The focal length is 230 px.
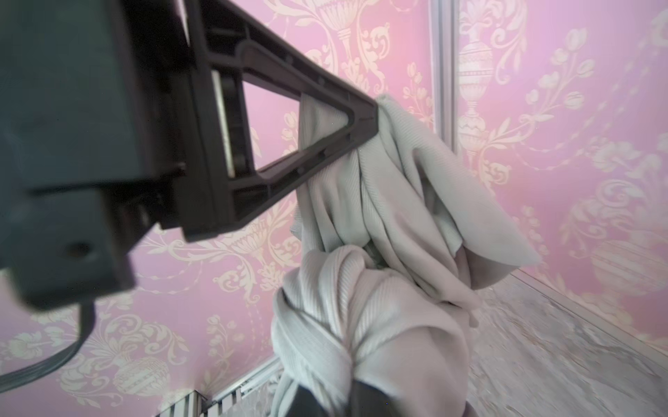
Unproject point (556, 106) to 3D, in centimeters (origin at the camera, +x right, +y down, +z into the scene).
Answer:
(34.0, -14.0, 36.0)

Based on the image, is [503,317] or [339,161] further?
[503,317]

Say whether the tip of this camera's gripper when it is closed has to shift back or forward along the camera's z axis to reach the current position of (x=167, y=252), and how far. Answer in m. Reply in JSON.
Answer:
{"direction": "forward", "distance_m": 0.290}

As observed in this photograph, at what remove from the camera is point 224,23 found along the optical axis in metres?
0.066

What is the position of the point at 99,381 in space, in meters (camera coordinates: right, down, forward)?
(-0.414, 0.292, 0.410)

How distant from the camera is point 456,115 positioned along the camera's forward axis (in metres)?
0.519

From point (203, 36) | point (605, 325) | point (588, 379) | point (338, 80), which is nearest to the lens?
point (203, 36)

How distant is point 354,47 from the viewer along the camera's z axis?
397 millimetres

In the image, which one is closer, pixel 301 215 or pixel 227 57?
pixel 227 57

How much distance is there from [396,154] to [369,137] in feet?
0.053

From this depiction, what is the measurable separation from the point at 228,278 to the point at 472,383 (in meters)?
0.463

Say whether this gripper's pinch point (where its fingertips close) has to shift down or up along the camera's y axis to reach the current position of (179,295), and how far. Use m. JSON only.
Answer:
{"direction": "down", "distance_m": 0.105}

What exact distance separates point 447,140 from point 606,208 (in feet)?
0.923

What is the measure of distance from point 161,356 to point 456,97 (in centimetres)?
76.5

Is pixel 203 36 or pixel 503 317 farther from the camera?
pixel 503 317

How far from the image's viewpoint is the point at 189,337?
17.97 inches

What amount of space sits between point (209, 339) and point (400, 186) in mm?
537

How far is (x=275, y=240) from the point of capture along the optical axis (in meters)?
0.465

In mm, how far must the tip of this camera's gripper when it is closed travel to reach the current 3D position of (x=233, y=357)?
555

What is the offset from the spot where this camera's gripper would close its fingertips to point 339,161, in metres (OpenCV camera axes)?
(0.003, -0.069, 0.017)

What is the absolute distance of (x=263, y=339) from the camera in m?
0.541

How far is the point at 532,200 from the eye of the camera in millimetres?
453

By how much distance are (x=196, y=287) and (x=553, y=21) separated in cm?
68.2

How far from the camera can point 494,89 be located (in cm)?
42.9

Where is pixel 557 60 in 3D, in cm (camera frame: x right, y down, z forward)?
(32.0, -19.2, 33.6)

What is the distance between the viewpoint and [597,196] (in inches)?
14.21

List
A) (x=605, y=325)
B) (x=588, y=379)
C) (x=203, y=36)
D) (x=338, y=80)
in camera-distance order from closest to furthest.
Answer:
(x=203, y=36)
(x=338, y=80)
(x=588, y=379)
(x=605, y=325)
